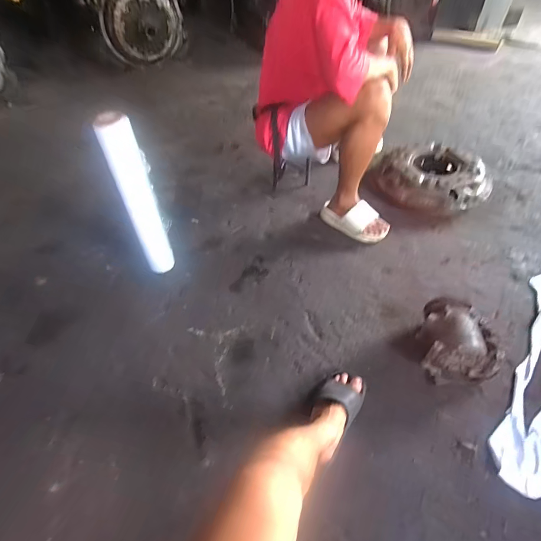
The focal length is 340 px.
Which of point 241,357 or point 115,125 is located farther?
point 241,357

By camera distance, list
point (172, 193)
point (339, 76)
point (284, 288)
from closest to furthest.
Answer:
point (339, 76)
point (284, 288)
point (172, 193)

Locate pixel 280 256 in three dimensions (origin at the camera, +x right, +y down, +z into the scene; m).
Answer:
(0.035, -0.049, 1.243)

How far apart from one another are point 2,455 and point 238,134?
1678mm

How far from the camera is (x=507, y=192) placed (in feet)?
4.873

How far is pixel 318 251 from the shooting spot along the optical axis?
4.084 ft

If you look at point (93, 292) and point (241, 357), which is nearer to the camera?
point (241, 357)

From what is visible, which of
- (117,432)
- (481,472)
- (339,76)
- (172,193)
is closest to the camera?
(481,472)

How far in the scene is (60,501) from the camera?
735mm

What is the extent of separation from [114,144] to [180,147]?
1.107 metres

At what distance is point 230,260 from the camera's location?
1.242 meters

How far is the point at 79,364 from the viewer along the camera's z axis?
36.86 inches

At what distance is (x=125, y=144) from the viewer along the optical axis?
86.4 cm

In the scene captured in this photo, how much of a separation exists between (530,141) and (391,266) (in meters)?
1.206

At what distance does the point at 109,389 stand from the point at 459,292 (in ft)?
3.622

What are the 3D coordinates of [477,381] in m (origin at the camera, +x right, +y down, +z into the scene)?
(0.557, 0.300, 0.907)

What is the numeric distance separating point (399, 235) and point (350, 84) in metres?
0.610

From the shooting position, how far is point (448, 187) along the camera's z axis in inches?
52.16

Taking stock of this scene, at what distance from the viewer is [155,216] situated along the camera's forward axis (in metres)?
1.069

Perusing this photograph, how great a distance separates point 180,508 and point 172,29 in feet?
9.076

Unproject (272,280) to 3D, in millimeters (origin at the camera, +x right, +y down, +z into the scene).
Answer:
(7, 37, 1164)

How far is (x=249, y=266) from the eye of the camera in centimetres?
122.0

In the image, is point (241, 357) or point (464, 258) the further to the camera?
point (464, 258)
